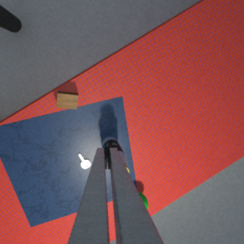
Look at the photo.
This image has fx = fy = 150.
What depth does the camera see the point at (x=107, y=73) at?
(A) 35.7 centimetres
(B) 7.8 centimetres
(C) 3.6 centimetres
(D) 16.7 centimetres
(A)
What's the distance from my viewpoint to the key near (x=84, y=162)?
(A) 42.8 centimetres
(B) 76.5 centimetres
(A)
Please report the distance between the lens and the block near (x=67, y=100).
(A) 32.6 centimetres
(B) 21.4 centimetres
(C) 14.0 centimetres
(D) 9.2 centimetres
(A)
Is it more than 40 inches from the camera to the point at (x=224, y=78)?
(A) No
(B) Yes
(A)
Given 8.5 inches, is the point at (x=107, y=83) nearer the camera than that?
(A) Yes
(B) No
(B)
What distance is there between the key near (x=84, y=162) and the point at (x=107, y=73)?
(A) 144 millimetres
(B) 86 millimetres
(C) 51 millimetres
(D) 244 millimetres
(D)
